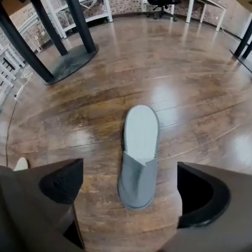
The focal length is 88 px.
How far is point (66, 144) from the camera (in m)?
0.32
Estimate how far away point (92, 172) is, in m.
0.28
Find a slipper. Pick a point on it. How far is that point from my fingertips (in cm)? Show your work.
Where the fingertips would meet: at (126, 161), depth ≈ 10.7 cm
Slipper: at (139, 155), depth ≈ 24.8 cm
Forward = object depth - fingertip depth = 24.8 - 10.7 = 14.1 cm
Right of the fingertips ≈ 3.0 cm
Down from the fingertips ≈ 5.3 cm
Straight-line distance = √(forward² + right² + down²) = √(14.1² + 3.0² + 5.3²) = 15.4 cm
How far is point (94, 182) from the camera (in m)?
0.26
